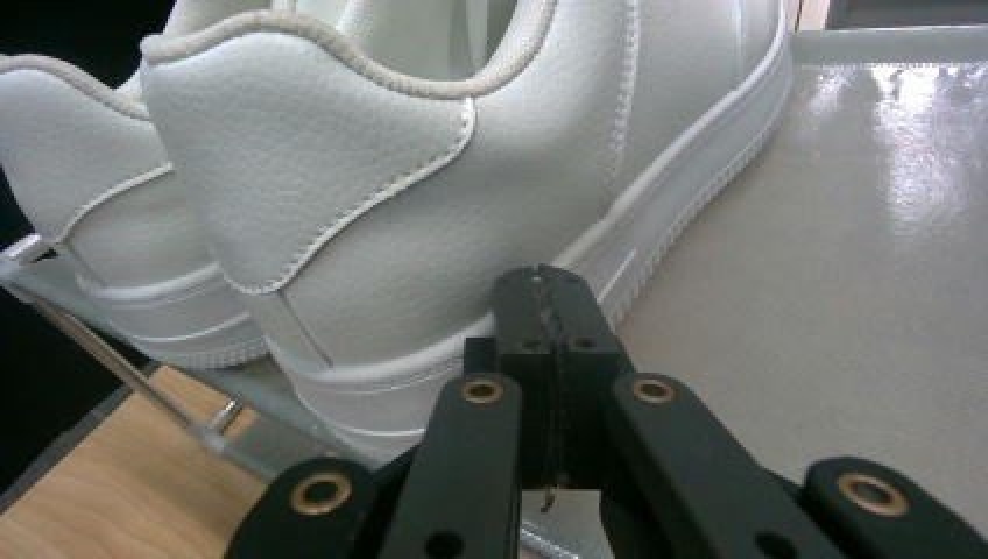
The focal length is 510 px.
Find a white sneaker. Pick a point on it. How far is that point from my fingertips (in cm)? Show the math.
Where the fingertips would meet: at (532, 308), depth ≈ 11.2 cm
White sneaker: at (85, 159), depth ≈ 12.2 cm
Forward = object depth − fingertip depth = 12.2 − 11.2 = 1.0 cm
Right of the fingertips ≈ -10.8 cm
Down from the fingertips ≈ -3.6 cm
Total distance = √(forward² + right² + down²) = √(1.0² + (-10.8)² + (-3.6)²) = 11.4 cm
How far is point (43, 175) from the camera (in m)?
0.124
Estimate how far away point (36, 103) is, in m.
0.115
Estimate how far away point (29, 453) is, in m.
1.051
